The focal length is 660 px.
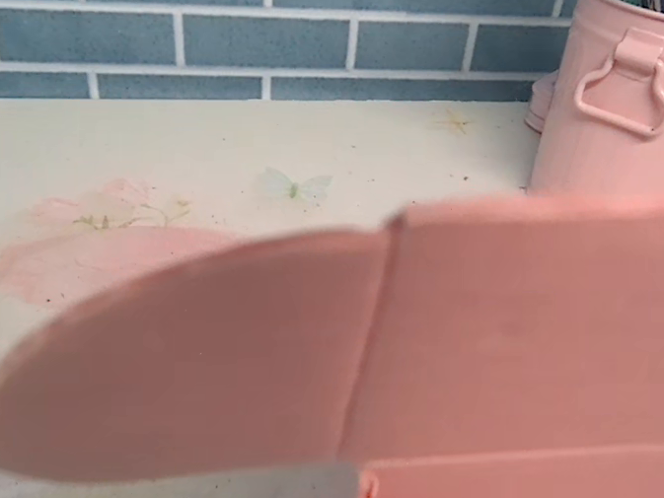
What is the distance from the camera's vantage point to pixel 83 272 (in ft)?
1.046

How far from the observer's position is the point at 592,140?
1.123 feet

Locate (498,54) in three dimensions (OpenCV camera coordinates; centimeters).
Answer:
(13.1, -14.0, 52.5)

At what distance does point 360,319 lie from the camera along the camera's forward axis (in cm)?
6.0

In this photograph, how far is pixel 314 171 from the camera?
0.406m

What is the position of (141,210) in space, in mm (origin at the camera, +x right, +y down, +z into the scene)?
(-103, -18, 362)

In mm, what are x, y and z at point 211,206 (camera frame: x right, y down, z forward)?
(-67, -20, 371)

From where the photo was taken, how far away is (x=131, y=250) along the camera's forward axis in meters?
0.335

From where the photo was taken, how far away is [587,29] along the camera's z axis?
331mm

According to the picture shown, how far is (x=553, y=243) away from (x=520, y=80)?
520 mm

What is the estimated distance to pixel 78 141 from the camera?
1.358 ft

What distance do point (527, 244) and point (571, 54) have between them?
1.066ft

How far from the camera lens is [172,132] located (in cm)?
43.1

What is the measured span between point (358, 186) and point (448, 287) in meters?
0.341

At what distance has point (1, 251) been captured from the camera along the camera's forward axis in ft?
1.074

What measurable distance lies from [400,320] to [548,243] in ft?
0.048
